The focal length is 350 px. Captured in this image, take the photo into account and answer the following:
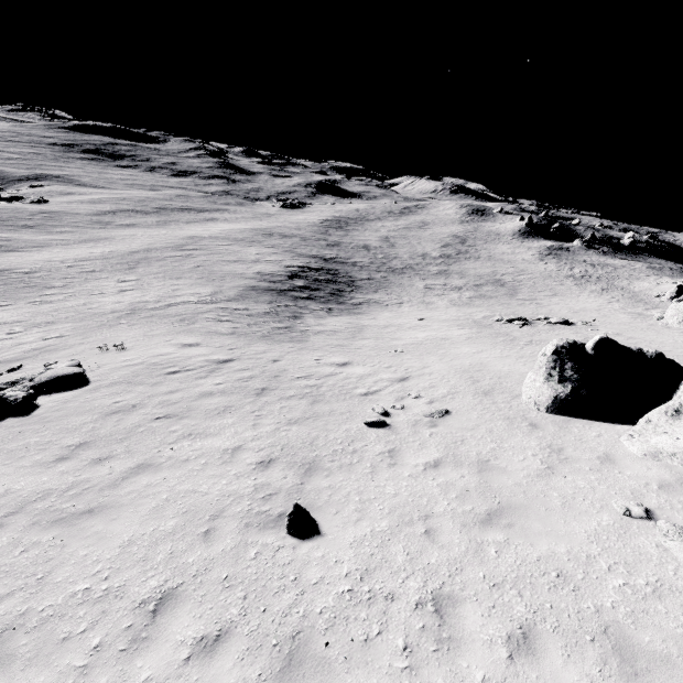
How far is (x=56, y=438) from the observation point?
31.7ft

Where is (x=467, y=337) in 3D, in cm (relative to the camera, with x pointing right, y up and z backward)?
(835, 24, -2342)

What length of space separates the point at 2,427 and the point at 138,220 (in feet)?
249

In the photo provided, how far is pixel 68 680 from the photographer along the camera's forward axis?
437 cm

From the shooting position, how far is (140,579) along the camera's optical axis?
569 cm

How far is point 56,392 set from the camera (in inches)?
504

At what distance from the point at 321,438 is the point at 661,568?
23.8 ft

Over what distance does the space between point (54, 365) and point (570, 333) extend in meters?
29.5

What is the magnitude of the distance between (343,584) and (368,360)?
12808 mm

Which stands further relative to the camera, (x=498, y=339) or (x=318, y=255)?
(x=318, y=255)

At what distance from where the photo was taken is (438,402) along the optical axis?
41.3 feet

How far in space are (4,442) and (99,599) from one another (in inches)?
275

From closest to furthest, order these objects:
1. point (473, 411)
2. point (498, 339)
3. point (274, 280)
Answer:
1. point (473, 411)
2. point (498, 339)
3. point (274, 280)

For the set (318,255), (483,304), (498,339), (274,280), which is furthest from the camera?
(318,255)

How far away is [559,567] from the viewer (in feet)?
18.8

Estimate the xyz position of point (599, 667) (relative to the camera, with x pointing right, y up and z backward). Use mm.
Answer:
(3202, -4039, -4352)

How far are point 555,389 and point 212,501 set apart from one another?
10410 mm

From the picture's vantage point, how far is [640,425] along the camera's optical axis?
9.41 metres

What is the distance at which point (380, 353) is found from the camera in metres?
19.5

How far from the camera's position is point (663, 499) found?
23.4 ft

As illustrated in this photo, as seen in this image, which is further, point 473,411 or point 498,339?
point 498,339

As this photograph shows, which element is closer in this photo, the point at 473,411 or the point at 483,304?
the point at 473,411

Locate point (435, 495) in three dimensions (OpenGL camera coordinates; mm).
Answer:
(2054, -3359, -7676)
